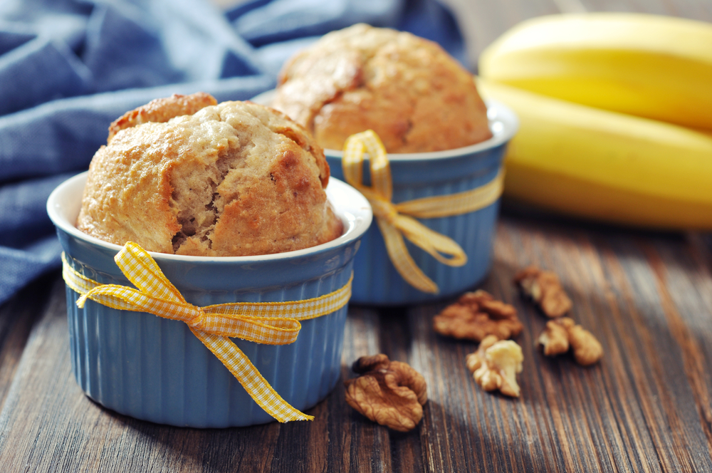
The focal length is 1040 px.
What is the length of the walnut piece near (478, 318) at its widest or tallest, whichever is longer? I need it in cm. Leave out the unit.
2.9
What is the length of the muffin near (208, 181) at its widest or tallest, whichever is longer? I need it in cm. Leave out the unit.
6.3
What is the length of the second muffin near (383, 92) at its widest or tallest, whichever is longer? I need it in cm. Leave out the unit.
7.3
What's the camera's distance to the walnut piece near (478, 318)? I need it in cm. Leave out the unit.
35.1
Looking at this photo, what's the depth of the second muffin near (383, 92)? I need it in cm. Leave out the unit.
35.8
